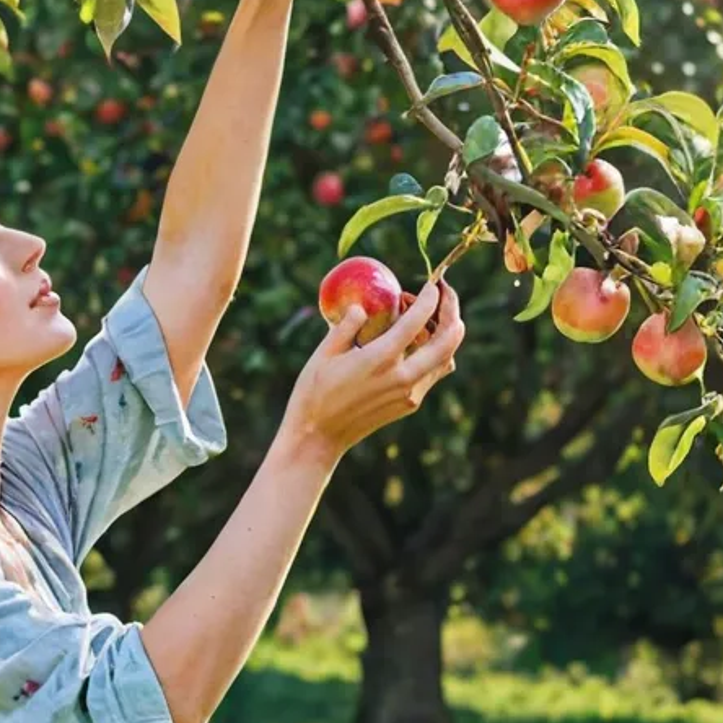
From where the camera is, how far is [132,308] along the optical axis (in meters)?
2.53

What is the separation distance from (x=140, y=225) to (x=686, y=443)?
6330 mm

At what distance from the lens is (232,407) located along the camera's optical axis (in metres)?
10.3

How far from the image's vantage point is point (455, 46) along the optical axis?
2110 millimetres

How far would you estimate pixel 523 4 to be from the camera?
6.81ft

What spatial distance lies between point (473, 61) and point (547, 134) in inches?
3.9

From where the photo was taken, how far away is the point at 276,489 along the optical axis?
6.18 ft

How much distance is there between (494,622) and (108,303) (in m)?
8.60

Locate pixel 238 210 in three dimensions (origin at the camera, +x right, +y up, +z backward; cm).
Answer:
(-14, 17, -251)

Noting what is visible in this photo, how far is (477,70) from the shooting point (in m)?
2.10

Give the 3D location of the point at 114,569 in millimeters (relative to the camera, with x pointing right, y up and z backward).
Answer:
(-1494, -1257, -13097)

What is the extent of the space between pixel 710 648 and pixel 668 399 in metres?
5.87

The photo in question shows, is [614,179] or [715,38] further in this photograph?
[715,38]

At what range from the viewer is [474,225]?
2.09 m

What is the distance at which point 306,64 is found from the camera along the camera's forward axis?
26.1 feet

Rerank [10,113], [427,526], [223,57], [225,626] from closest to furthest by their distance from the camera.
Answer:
1. [225,626]
2. [223,57]
3. [10,113]
4. [427,526]

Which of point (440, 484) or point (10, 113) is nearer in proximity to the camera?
point (10, 113)

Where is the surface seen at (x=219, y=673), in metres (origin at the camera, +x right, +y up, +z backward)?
(-0.12, -0.27, -1.85)

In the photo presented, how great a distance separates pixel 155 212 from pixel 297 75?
768 mm

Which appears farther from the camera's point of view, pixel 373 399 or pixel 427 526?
pixel 427 526

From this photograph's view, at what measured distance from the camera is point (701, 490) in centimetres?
1106

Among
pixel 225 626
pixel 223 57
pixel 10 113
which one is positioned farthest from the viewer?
pixel 10 113

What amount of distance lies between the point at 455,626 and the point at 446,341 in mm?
19369
